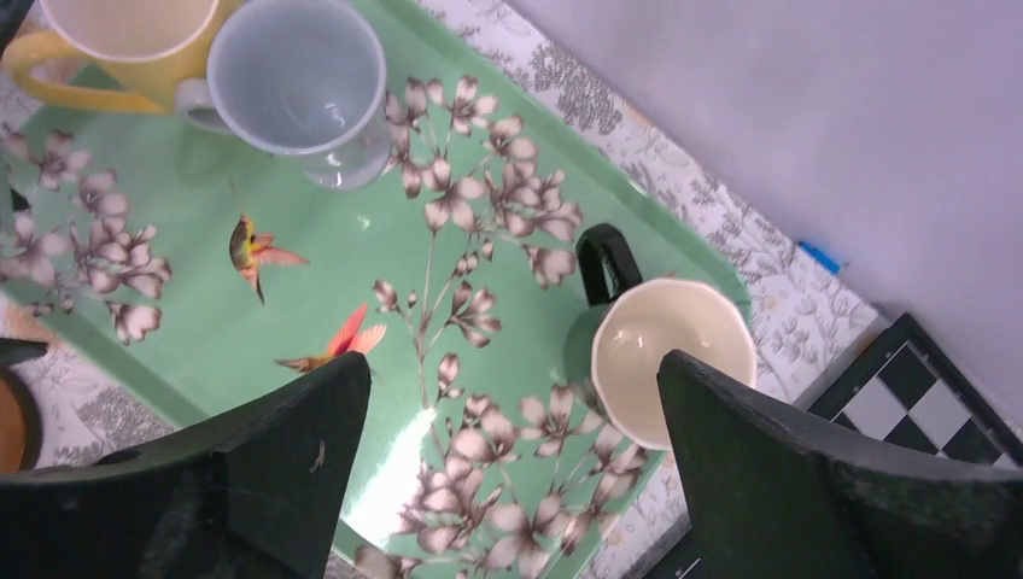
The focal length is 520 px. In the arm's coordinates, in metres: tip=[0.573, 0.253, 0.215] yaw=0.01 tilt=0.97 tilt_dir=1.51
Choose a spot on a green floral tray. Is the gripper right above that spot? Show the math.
Green floral tray: pixel (414, 270)
Where the gripper would land: (484, 350)
Gap right in the image ≈ -0.047 m
Gap up in the image ≈ 0.054 m
Image right, in the arm's axes = (cos(yaw), sin(yaw)) = (cos(0.01), sin(0.01)) = (1.000, 0.010)
Image up, in the arm's axes = (-sin(yaw), cos(yaw)) = (-0.010, 1.000)
Move = gap right × image right + gap up × image up = -0.047 × (1.000, 0.010) + 0.054 × (-0.010, 1.000) = (-0.048, 0.054) m
Goal = tip + move = (0.573, 0.253) + (-0.048, 0.054) = (0.525, 0.307) m
Length of the move = √((-0.048)² + 0.054²) = 0.072 m
Lined up (within 0.02 m)? 0.072 ≥ 0.02, so no
